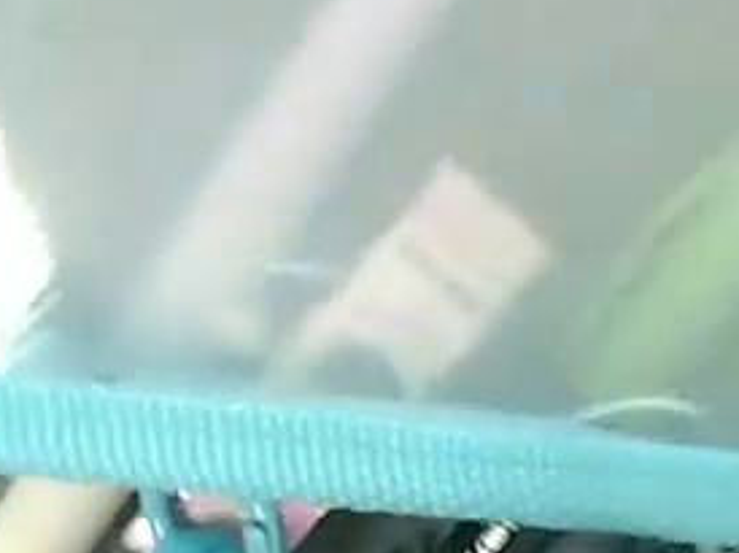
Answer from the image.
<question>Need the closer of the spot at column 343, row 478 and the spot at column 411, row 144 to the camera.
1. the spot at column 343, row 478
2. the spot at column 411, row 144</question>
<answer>1. the spot at column 343, row 478</answer>
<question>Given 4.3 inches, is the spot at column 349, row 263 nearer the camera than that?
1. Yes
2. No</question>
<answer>2. No</answer>
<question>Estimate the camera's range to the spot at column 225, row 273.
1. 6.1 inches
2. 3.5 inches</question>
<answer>1. 6.1 inches</answer>
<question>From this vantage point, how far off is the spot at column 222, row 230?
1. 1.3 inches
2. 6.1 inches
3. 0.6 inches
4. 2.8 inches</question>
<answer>2. 6.1 inches</answer>
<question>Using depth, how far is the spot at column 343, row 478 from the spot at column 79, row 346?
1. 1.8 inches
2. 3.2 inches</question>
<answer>1. 1.8 inches</answer>
